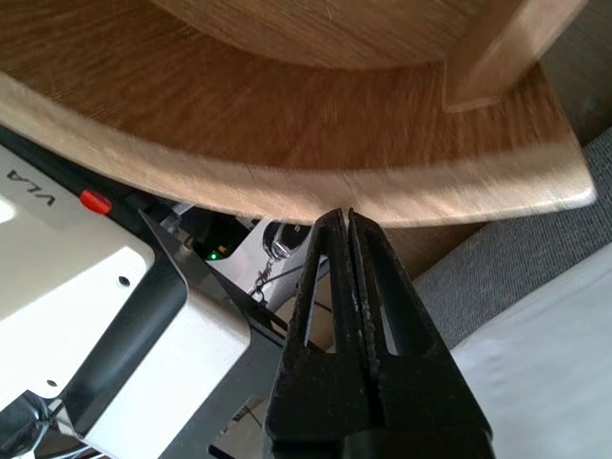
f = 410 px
> What's the z-distance of the surface at (470, 324) from the camera (millimeters)?
Close to 516 mm.
> Does the surface at (84, 416) appear deeper in the image than the surface at (509, 233)? Return a boolean.
false
> Camera-to-surface at (601, 428) range (millimeters)?
I'd estimate 315 mm.
